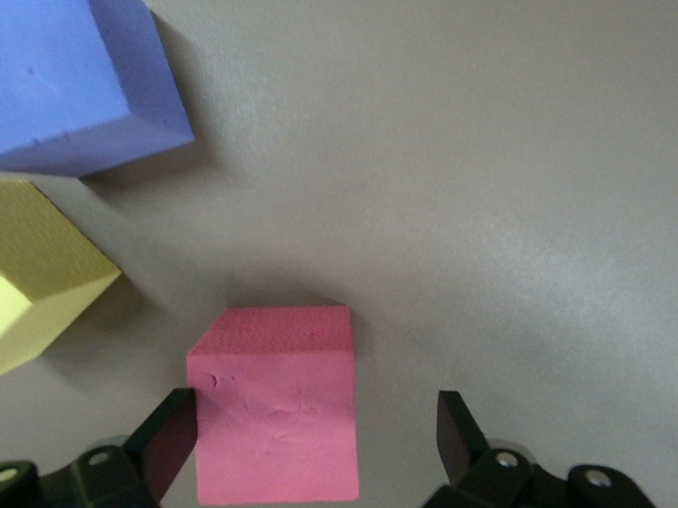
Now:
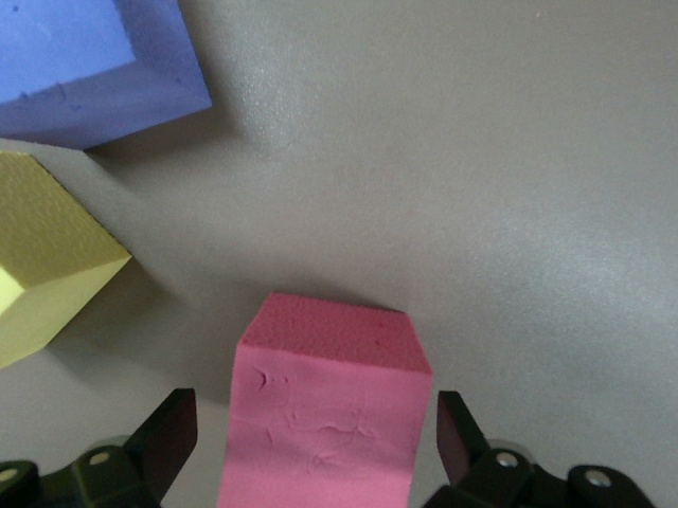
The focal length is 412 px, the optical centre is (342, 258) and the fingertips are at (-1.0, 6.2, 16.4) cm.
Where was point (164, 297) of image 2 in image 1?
[151, 308]
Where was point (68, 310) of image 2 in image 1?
[63, 321]
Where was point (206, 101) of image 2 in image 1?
[189, 137]
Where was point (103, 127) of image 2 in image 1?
[97, 160]
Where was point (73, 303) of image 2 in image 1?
[68, 314]
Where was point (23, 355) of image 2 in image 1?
[21, 362]
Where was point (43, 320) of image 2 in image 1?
[41, 330]
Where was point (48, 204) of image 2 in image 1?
[47, 227]
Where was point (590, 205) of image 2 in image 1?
[524, 226]
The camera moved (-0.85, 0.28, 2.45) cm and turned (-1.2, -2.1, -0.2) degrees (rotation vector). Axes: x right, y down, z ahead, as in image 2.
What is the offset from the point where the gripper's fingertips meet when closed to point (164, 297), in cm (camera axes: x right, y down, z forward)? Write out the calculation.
Same point in image 1: (151, 308)
Lens distortion: small
Corrected for the turn = (151, 308) rotated by (1.2, 2.1, 0.2) degrees = (169, 298)
Disparity in x = 169 - 164 = 5 px, too small to triangulate
Depth by eye ~ 18.0 cm
Right of the camera = (x - centre x) * depth / focal length = (164 - 342) * 18.0 / 412 = -7.8 cm
Down from the camera = (y - centre y) * depth / focal length = (297 - 258) * 18.0 / 412 = 1.7 cm
From the fingertips = (right, down, depth) - fingertips = (-7.8, 1.7, 18.0) - (-1.0, 6.2, 16.4) = (-6.8, -4.5, 1.6) cm
Between the fingers? no
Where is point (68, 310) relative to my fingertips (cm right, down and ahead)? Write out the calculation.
Same point in image 1: (63, 321)
Lens distortion: small
Corrected for the turn = (63, 321) rotated by (1.2, 2.1, 0.2) degrees = (85, 310)
Disparity in x = 85 - 68 = 17 px
Pixels from centre = 85 - 342 = -257 px
Depth = (focal length * move right - pixels from centre * move ahead) / disparity = (412 * (-0.85) - (-257) * 2.45) / 17 = (-350.2 - (-629.65)) / 17 = 279.45 / 17 = 16.4 cm
Right of the camera = (x - centre x) * depth / focal length = (68 - 342) * 16.4 / 412 = -10.9 cm
Down from the camera = (y - centre y) * depth / focal length = (310 - 258) * 16.4 / 412 = 2.1 cm
From the fingertips = (right, down, depth) - fingertips = (-10.9, 2.1, 16.4) - (-1.0, 6.2, 16.4) = (-9.9, -4.1, 0.0) cm
Between the fingers? no
